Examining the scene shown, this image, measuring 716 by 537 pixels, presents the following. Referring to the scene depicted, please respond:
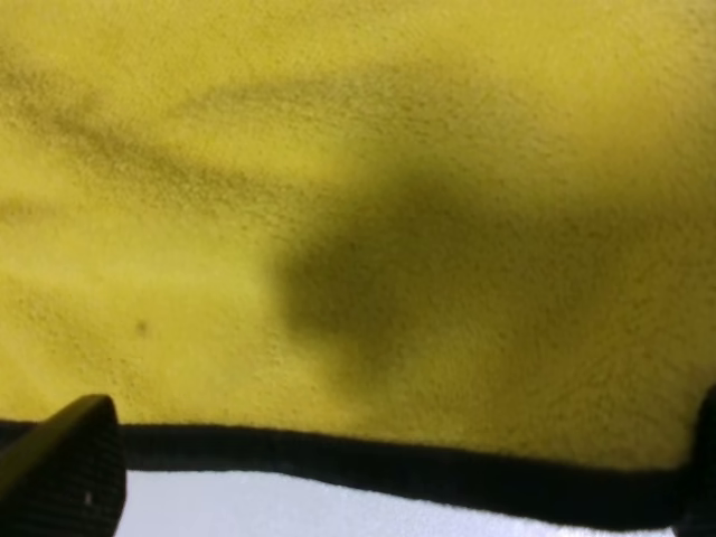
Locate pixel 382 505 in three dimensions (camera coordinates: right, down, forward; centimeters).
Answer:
(0.5, 4.6, 13.1)

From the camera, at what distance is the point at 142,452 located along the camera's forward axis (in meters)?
0.15

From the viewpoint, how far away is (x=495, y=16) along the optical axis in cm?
11.1

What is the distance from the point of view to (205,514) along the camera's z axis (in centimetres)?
15.1

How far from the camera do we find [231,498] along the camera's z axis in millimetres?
147

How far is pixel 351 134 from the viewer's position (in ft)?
0.39

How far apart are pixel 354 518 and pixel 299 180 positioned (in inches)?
2.59

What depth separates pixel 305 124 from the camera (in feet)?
0.40

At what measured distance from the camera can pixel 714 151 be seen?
9.9 cm

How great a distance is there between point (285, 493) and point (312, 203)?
2.40 inches

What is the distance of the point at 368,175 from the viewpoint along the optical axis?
120 millimetres

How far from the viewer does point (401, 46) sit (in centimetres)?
11.7

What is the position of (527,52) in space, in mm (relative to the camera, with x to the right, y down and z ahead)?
(27, -34, 109)

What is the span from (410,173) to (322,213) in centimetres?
1.8

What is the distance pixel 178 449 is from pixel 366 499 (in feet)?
0.14

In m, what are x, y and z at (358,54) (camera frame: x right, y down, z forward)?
(0.000, -0.037, 0.120)
